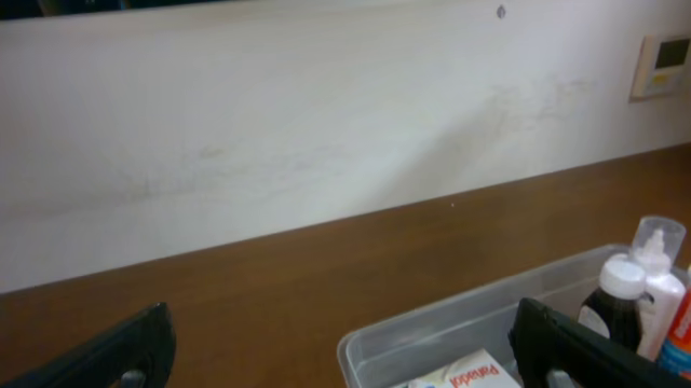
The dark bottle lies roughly 0.325 m from the fingertips.
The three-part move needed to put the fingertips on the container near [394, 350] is 0.042 m to the right, 0.187 m down and 0.145 m forward.
